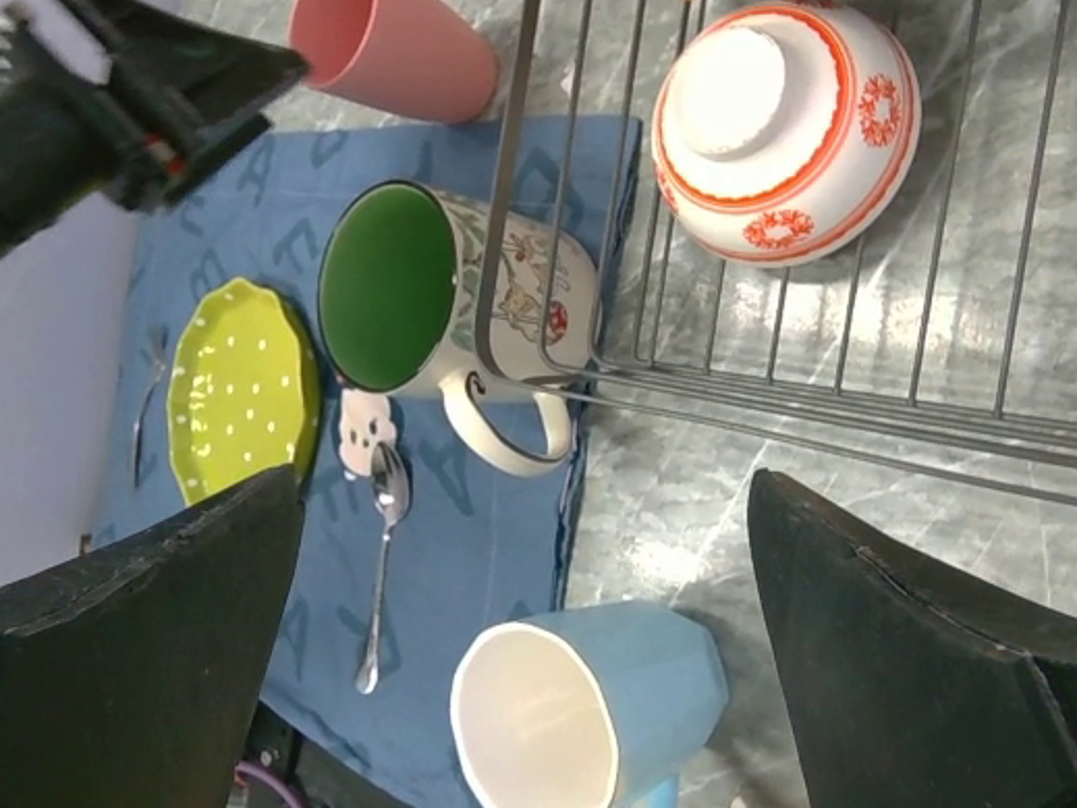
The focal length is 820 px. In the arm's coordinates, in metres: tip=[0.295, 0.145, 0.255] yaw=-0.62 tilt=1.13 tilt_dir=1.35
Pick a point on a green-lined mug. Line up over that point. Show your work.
Green-lined mug: at (401, 266)
Where the gripper would land: (921, 483)
Gap right in the picture ≈ -0.233 m
Gap up in the picture ≈ 0.114 m
Picture right, in the arm's axes = (cos(yaw), sin(yaw)) = (cos(-0.62), sin(-0.62)) = (0.814, -0.581)
Picture up, in the arm's axes = (-sin(yaw), cos(yaw)) = (0.581, 0.814)
Move = gap right * picture right + gap up * picture up = -0.233 * (0.814, -0.581) + 0.114 * (0.581, 0.814) = (-0.123, 0.228) m
Goal = tip + move = (0.295, 0.145) + (-0.123, 0.228) = (0.172, 0.373) m
Length of the move = sqrt((-0.123)^2 + 0.228^2) = 0.259 m
Lined up before moving (within 0.02 m)? 0.259 >= 0.02, so no
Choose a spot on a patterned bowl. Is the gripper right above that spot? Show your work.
Patterned bowl: at (789, 106)
Where the gripper would land: (921, 483)
Gap right in the picture ≈ -0.015 m
Gap up in the picture ≈ 0.137 m
Picture right, in the arm's axes = (cos(yaw), sin(yaw)) = (cos(-0.62), sin(-0.62)) = (0.814, -0.581)
Picture up, in the arm's axes = (-sin(yaw), cos(yaw)) = (0.581, 0.814)
Move = gap right * picture right + gap up * picture up = -0.015 * (0.814, -0.581) + 0.137 * (0.581, 0.814) = (0.067, 0.120) m
Goal = tip + move = (0.295, 0.145) + (0.067, 0.120) = (0.362, 0.265) m
Length of the move = sqrt(0.067^2 + 0.120^2) = 0.137 m
Lined up (within 0.02 m)? 0.137 >= 0.02, so no
